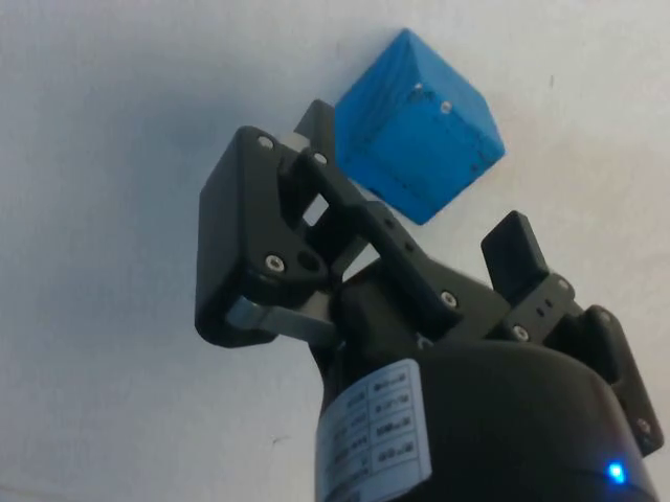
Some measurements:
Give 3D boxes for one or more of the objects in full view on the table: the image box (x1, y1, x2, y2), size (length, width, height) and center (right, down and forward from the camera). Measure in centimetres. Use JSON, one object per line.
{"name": "blue cube", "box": [335, 29, 505, 224], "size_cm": [4.9, 4.9, 5.3], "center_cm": [3.3, -5.5, 27.2]}

